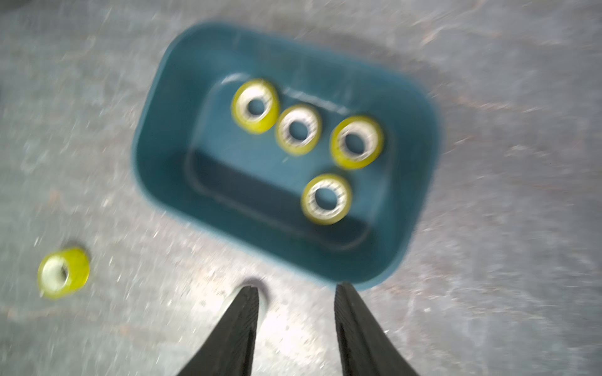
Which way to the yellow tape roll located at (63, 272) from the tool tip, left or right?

left

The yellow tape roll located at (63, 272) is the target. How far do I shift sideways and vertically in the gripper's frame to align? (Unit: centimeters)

28.7 centimeters to the left / 11.9 centimeters down

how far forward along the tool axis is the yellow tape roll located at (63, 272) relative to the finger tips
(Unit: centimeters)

roughly 12.0 centimeters

